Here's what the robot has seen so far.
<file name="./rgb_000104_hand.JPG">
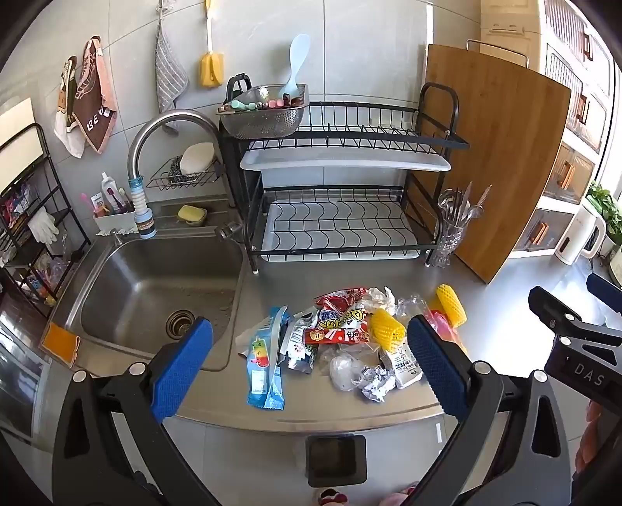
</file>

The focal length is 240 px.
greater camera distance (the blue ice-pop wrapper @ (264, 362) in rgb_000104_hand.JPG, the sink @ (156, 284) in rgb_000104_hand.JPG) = The sink.
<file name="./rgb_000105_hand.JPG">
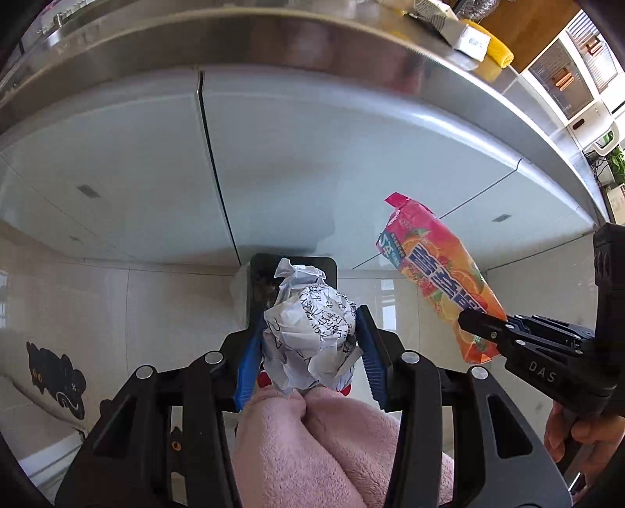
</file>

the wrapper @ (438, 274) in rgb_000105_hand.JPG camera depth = 6.5 inches.
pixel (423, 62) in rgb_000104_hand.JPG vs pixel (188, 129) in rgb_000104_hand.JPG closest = Pixel (423, 62) in rgb_000104_hand.JPG.
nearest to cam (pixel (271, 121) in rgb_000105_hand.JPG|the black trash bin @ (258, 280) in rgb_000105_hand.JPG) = Pixel (271, 121) in rgb_000105_hand.JPG.
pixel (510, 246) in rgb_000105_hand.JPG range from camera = 23.4 inches.
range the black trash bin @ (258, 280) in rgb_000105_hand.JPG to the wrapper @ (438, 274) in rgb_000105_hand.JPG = 20.6 inches.
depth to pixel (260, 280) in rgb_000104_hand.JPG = 19.9 inches.
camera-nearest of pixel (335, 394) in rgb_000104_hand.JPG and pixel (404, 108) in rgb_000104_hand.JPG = Pixel (335, 394) in rgb_000104_hand.JPG.
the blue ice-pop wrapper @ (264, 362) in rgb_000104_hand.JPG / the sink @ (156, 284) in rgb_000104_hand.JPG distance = 25.7 inches.
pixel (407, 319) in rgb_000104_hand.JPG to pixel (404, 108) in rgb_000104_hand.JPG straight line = 19.3 inches.
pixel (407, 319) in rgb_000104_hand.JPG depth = 16.8 inches.
